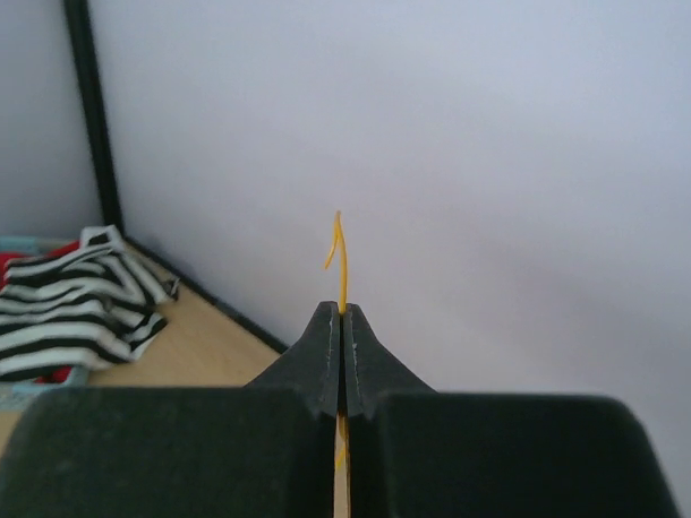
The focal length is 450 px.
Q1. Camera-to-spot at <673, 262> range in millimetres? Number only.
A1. 402

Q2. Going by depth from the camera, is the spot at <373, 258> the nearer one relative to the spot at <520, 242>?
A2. no

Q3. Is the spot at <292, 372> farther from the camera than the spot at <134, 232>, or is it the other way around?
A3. spot at <134, 232>

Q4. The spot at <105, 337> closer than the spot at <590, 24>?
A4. no

